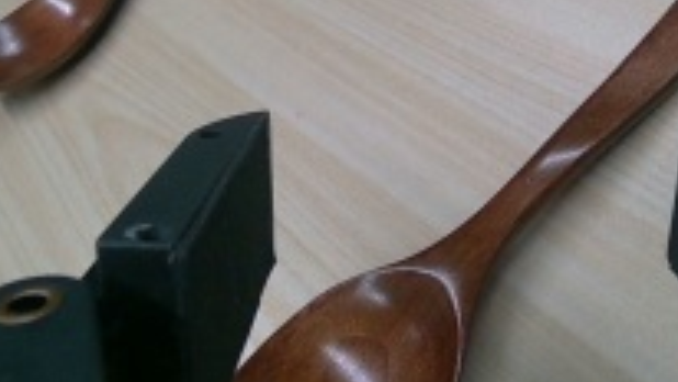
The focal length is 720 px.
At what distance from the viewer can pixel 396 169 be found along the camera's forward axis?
17.8cm

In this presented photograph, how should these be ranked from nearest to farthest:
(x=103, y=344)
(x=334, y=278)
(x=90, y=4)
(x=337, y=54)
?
(x=103, y=344)
(x=334, y=278)
(x=337, y=54)
(x=90, y=4)

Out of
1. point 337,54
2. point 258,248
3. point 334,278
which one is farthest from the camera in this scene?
point 337,54

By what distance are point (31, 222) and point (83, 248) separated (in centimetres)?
2.7

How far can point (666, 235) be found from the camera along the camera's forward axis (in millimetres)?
142

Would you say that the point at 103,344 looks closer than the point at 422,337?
Yes

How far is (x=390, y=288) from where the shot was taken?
0.151m

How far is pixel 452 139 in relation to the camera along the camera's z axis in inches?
6.88

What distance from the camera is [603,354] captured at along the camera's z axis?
13.7 centimetres

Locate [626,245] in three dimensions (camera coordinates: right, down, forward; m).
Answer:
(0.059, 0.011, 0.144)

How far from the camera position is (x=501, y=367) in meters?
0.145

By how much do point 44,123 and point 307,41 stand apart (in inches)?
3.90

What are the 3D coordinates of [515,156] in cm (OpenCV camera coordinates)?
(4.1, -0.8, 16.5)

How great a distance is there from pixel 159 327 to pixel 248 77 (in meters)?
0.152

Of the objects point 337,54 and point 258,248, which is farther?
point 337,54

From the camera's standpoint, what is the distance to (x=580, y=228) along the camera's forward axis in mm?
150

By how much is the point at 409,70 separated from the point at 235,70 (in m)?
0.059

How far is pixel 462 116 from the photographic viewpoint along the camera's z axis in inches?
6.94

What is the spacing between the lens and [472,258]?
14.6cm

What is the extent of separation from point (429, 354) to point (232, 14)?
13.8 centimetres

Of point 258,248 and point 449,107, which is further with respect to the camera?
point 449,107

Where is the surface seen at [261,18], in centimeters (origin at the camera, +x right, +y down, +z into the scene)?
(-2.4, -5.5, 22.7)
